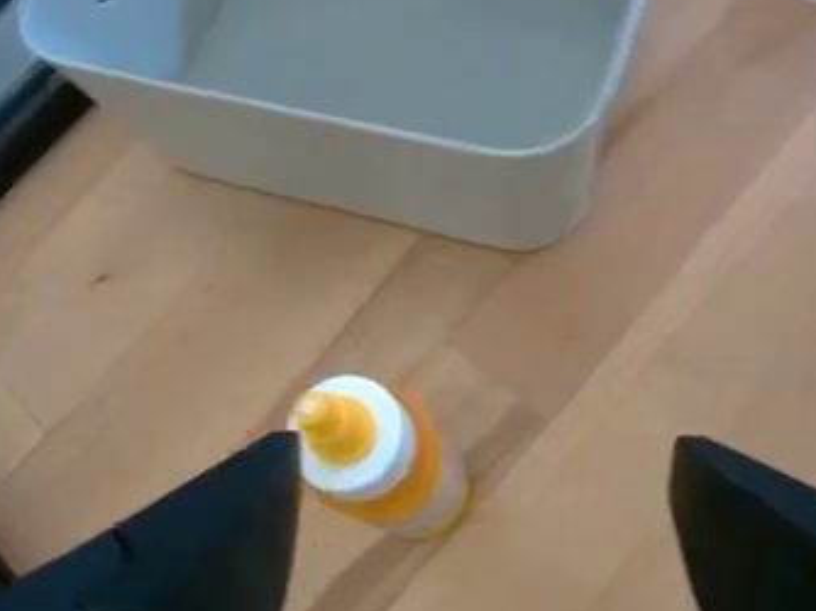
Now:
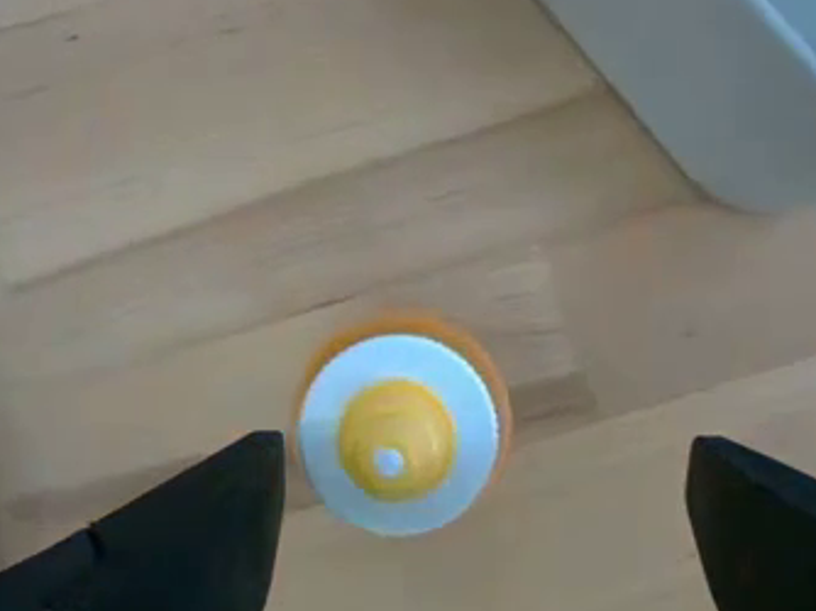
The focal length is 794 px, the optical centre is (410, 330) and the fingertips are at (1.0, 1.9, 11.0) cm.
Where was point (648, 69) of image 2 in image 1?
[425, 204]
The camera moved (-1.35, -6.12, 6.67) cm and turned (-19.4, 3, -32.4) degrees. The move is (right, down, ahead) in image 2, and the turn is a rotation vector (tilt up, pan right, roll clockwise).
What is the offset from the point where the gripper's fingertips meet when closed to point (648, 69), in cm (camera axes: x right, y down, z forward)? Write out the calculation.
In image 1: (425, 204)
Lens distortion: small
Corrected for the turn = (425, 204) rotated by (19.4, -3, 32.4) degrees = (538, -63)
Disparity in y = -63 - 69 = -132 px
Pixels from centre = -63 - 330 = -393 px
Depth = (focal length * move down - pixels from centre * move ahead) / disparity = (794 * (-6.12) - (-393) * 6.67) / (-132) = (-4859.28 - (-2621.31)) / (-132) = -2237.97 / (-132) = 17.0 cm
Right of the camera = (x - centre x) * depth / focal length = (648 - 410) * 17.0 / 794 = 5.1 cm
Down from the camera = (y - centre y) * depth / focal length = (69 - 330) * 17.0 / 794 = -5.6 cm
From the fingertips = (right, down, depth) - fingertips = (5.1, -5.6, 17.0) - (1.0, 1.9, 11.0) = (4.1, -7.5, 6.0) cm
If I closed now, would that point be between the fingertips? no
